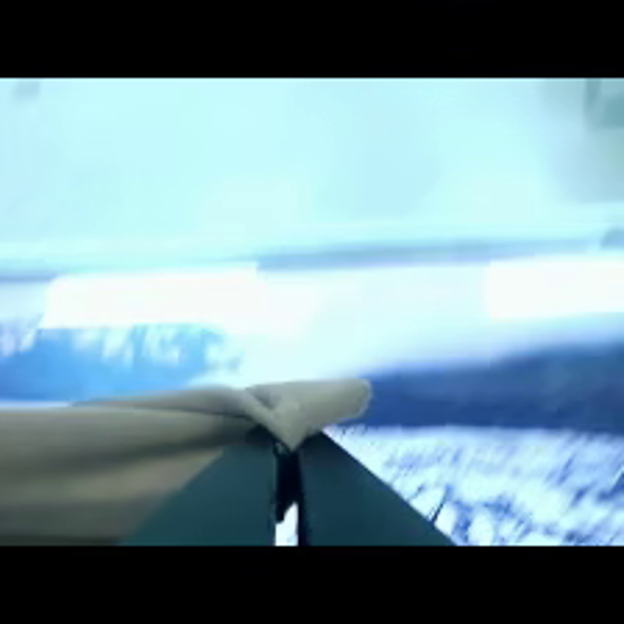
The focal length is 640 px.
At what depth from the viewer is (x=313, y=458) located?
13.6cm

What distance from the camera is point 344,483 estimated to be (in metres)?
0.122

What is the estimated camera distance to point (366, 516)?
4.20 inches

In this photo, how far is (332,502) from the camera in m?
0.116

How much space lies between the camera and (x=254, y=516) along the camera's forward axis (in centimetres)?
10.6

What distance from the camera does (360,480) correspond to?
4.90 inches

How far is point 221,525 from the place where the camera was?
0.334 feet

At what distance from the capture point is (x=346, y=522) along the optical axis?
10.6 centimetres

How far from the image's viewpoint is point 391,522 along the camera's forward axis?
0.105 metres
